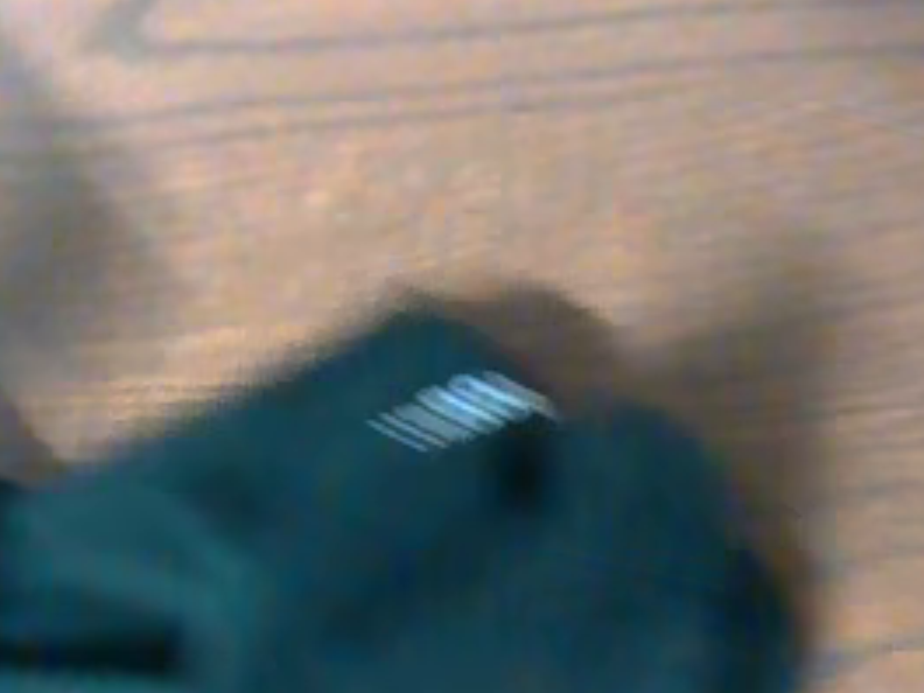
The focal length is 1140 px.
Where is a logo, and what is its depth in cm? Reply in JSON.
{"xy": [467, 407], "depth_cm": 33.0}
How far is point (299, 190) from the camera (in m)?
0.383
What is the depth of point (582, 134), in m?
0.353
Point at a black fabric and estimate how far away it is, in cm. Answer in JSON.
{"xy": [365, 670], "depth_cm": 32.9}
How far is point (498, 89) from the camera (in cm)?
36.3
